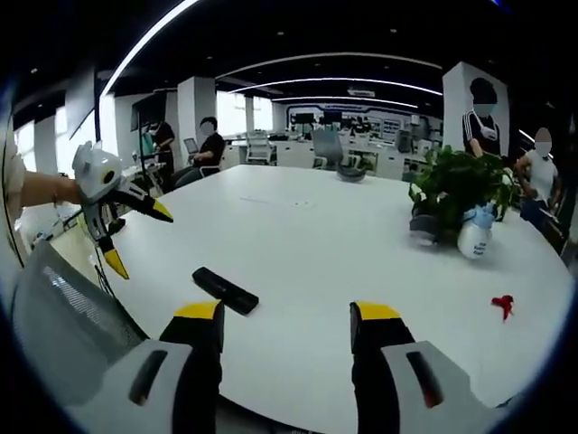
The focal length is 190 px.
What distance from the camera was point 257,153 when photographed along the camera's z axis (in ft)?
9.57

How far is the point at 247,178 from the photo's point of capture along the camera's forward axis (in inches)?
40.42

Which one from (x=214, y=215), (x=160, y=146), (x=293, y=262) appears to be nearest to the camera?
(x=293, y=262)

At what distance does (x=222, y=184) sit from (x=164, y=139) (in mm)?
1832

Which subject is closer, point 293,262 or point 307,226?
point 293,262

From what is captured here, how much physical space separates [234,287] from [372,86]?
549.3 cm

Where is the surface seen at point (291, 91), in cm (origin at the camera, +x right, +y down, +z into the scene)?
(12.5, -370.8, 477.6)

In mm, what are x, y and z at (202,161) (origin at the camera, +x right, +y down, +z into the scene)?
(-1073, -714, 2198)

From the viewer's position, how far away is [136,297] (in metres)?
0.28

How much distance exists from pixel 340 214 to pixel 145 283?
1.909 feet

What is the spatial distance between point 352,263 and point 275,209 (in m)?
0.34

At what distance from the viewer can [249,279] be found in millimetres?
357

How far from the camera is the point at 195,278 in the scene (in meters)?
0.34

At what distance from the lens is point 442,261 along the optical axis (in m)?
0.36

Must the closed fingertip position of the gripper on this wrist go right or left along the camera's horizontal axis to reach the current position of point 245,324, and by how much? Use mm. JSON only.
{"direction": "left", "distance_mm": 78}

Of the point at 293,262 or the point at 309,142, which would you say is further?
the point at 309,142

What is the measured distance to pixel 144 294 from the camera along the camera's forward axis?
29.1 cm

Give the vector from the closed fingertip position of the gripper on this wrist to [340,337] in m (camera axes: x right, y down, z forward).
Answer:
(0.068, 0.125, 0.111)

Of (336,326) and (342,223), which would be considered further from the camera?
(342,223)

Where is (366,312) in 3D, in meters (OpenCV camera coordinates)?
(0.041, 0.049, 0.085)

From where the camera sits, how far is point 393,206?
2.156 feet

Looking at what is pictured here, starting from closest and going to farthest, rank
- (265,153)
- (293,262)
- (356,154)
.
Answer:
1. (293,262)
2. (356,154)
3. (265,153)

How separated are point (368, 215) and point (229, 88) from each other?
17.036 feet

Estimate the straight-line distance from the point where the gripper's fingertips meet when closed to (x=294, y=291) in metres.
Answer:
0.22

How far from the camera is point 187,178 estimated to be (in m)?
2.04

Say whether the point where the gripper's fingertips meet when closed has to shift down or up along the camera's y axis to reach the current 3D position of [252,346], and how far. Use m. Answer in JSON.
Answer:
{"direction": "down", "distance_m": 0.132}

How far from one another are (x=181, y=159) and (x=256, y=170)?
10.571 feet
